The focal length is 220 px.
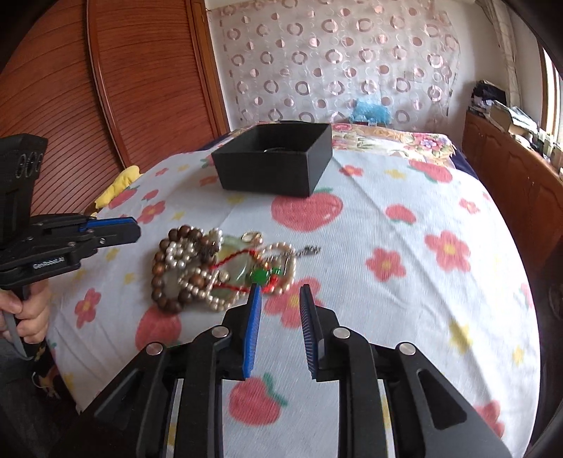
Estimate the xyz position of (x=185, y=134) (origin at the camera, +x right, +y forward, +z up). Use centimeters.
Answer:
(-54.3, 105.7, 58.6)

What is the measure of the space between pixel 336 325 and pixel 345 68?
2.117 metres

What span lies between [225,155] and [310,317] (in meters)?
0.218

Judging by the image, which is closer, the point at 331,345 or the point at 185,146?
the point at 331,345

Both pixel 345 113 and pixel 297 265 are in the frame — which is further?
pixel 345 113

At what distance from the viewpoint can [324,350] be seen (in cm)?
7.1

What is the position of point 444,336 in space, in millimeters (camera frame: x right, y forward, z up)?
(117, 110, -70)

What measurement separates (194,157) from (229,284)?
36.7cm

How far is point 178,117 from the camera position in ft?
3.199

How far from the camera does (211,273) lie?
6.72 inches

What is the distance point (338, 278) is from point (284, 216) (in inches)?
3.66

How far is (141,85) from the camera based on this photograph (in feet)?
2.227

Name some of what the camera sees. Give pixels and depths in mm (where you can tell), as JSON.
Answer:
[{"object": "pale green jade-like pendant", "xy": [239, 271], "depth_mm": 174}, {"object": "strawberry-and-flower bedsheet", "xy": [405, 218], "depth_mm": 199}, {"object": "short metal chain", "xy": [310, 250]}, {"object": "dark brown wooden bead bracelet", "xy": [165, 271]}, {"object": "small bright green stone", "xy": [260, 277], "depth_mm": 160}]

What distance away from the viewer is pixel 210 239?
19.2 centimetres

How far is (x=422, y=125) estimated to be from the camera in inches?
57.94

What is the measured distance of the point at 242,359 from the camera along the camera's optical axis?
0.222ft

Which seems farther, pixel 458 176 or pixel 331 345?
pixel 458 176

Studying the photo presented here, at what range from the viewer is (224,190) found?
289 mm
